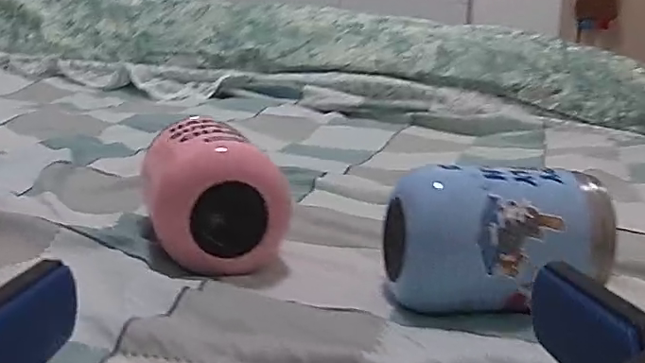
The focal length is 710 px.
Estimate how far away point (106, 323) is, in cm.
30.4
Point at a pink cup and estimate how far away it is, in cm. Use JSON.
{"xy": [217, 197], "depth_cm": 39.0}
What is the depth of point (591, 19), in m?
2.159
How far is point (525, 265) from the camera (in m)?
0.347
